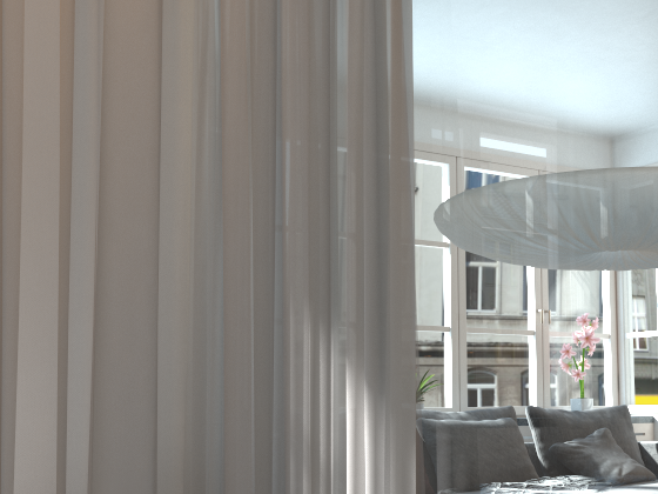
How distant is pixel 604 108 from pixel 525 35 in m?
0.40

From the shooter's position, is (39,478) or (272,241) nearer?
(39,478)

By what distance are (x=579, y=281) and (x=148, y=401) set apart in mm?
1400

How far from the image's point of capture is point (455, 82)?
3.10 m

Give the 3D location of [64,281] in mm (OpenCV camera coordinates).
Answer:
(-356, 49, 1449)

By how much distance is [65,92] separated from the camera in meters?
1.49

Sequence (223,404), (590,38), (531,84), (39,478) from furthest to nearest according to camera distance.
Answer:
(531,84) > (590,38) > (223,404) > (39,478)

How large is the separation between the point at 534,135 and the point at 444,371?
74 centimetres

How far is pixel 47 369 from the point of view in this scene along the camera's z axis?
141 cm

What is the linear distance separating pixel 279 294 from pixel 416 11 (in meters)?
1.86

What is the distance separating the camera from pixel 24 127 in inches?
57.2

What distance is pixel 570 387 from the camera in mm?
2545

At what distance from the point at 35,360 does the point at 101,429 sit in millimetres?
130

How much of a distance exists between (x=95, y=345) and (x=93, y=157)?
0.28 metres

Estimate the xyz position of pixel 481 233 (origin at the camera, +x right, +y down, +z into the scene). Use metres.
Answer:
(0.43, -0.04, 2.92)

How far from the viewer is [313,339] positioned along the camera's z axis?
63.2 inches

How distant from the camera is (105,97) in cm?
152

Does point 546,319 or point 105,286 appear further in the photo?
point 546,319

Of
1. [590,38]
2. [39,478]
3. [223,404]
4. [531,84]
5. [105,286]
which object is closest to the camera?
[39,478]

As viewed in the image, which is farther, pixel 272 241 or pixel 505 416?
pixel 505 416

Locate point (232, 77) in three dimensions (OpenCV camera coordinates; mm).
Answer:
(-143, -254, 1608)

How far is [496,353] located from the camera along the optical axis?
2.82m

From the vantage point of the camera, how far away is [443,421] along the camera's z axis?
3.01 metres
